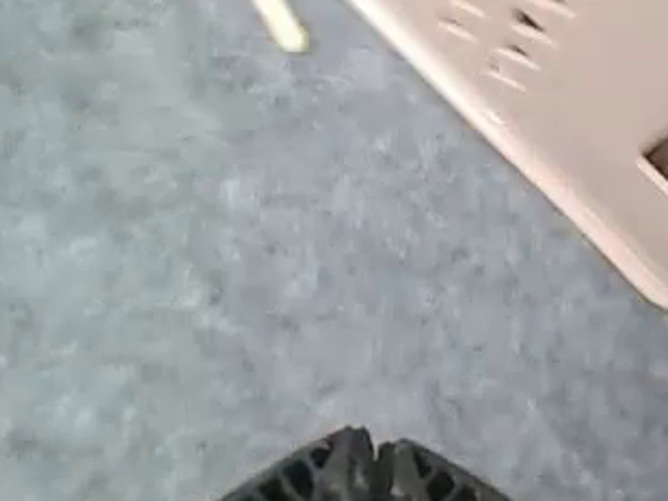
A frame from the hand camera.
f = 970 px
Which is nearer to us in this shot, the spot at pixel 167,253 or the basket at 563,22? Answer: The basket at 563,22.
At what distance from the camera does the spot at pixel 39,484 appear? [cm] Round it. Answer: Approximately 24 cm.
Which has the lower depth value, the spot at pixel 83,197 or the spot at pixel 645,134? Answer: The spot at pixel 645,134.
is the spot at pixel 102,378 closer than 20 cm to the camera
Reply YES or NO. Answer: NO.
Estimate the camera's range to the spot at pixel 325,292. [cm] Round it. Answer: Approximately 25 cm.
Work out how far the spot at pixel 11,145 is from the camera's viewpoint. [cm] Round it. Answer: Approximately 26 cm.
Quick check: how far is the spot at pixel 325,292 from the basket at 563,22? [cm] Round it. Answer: Approximately 10 cm.
